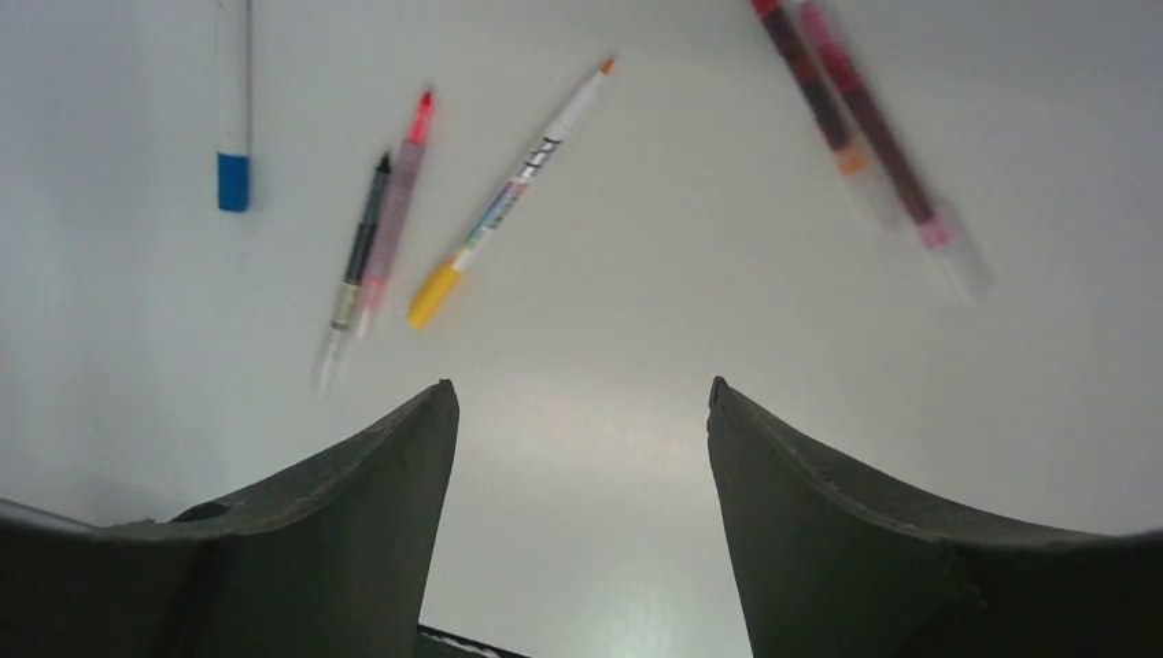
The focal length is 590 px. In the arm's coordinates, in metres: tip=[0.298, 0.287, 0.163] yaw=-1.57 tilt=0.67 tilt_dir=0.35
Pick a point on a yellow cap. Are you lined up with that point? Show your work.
Yellow cap: at (438, 287)
Where the gripper would land, going straight down: (662, 282)
Gap right in the image ≈ -0.120 m
Gap up in the image ≈ -0.008 m
Image right, in the arm's axes = (cos(yaw), sin(yaw)) = (cos(-1.57), sin(-1.57)) = (0.001, -1.000)
Image up, in the arm's axes = (-sin(yaw), cos(yaw)) = (1.000, 0.001)
Move = gap right × image right + gap up × image up = -0.120 × (0.001, -1.000) + (-0.008) × (1.000, 0.001) = (-0.008, 0.120) m
Goal = tip + move = (0.298, 0.287) + (-0.008, 0.120) = (0.290, 0.407) m
Length of the move = √((-0.008)² + 0.120²) = 0.120 m
Lined up (within 0.02 m)? 0.120 ≥ 0.02, so no
